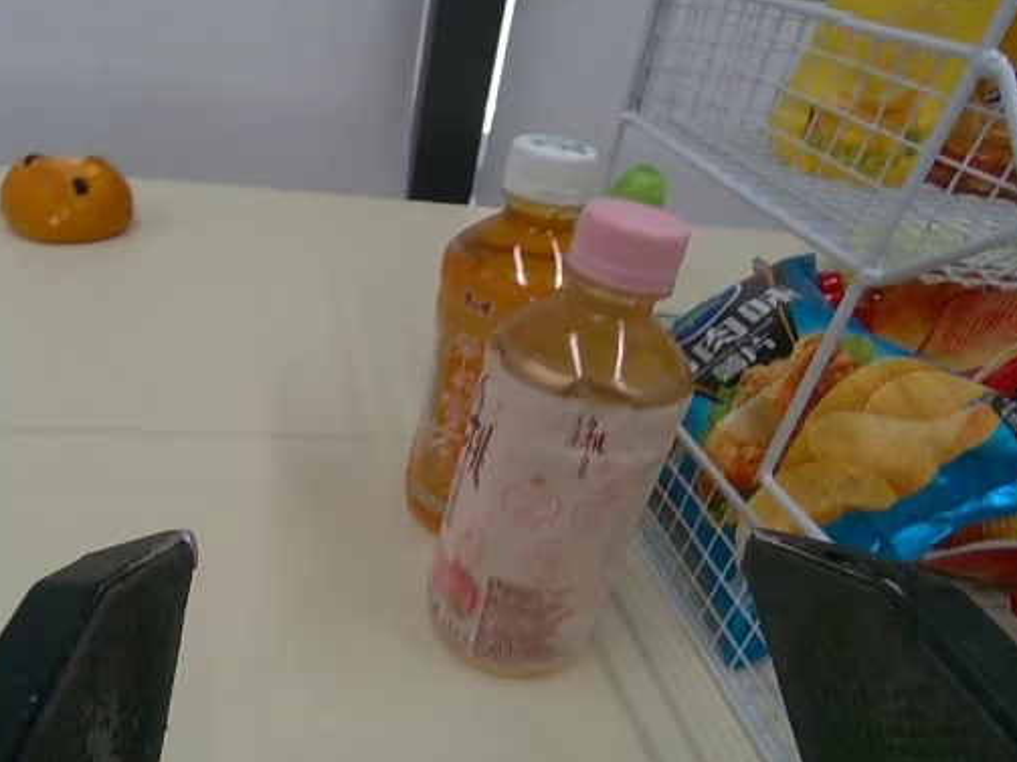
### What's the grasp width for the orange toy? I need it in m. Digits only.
0.057

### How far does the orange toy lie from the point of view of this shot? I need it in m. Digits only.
0.517

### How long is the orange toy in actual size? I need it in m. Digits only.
0.084

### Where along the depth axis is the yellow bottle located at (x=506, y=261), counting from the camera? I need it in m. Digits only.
0.274

